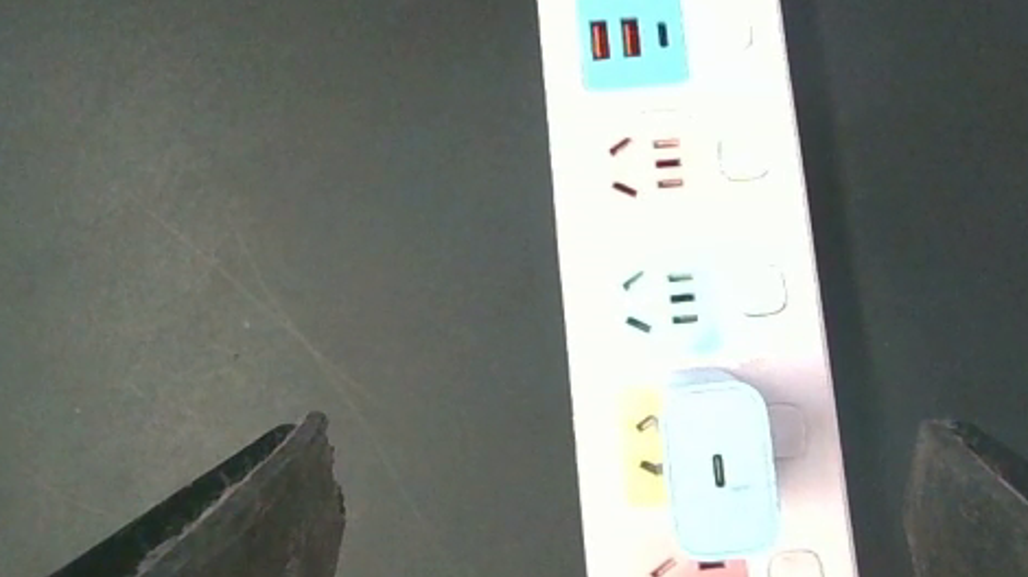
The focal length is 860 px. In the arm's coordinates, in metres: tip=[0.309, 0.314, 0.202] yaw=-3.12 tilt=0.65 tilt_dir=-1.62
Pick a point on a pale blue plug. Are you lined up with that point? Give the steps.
Pale blue plug: at (720, 462)
Where the gripper would land if lowered straight down: (598, 388)
Offset right in the picture ≈ 0.029 m
Offset up in the picture ≈ -0.016 m
Picture right, in the arm's axes = (cos(yaw), sin(yaw)) = (cos(-3.12), sin(-3.12)) = (-1.000, -0.022)
Picture up, in the arm's axes = (-sin(yaw), cos(yaw)) = (0.022, -1.000)
Move = offset right × picture right + offset up × picture up = 0.029 × (-1.000, -0.022) + (-0.016) × (0.022, -1.000) = (-0.029, 0.015) m
Goal = tip + move = (0.309, 0.314) + (-0.029, 0.015) = (0.280, 0.329) m
Length of the move = √((-0.029)² + 0.015²) = 0.033 m
Lined up (within 0.02 m)? 0.033 ≥ 0.02, so no
